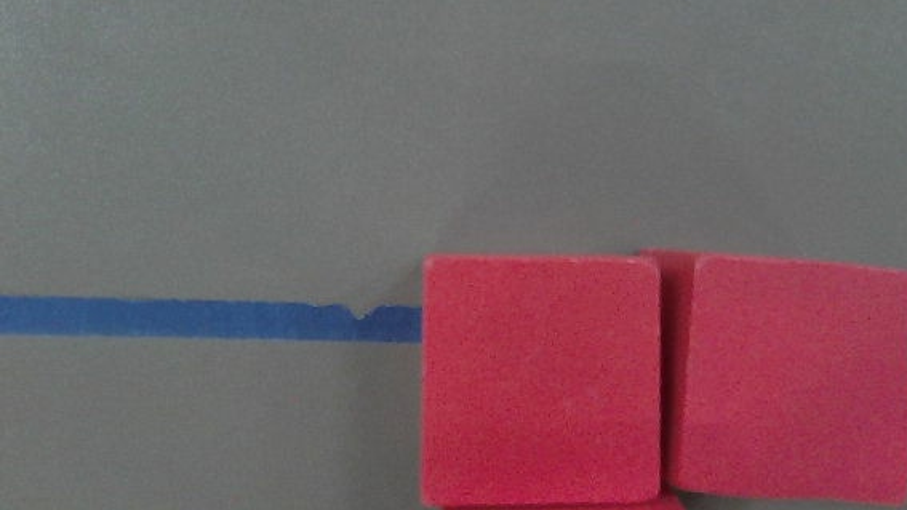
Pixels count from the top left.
I'm about to grab the block near (541, 344). How wide is it?
roughly 50mm
Need depth of the block near (541, 344) from the camera.
roughly 158mm
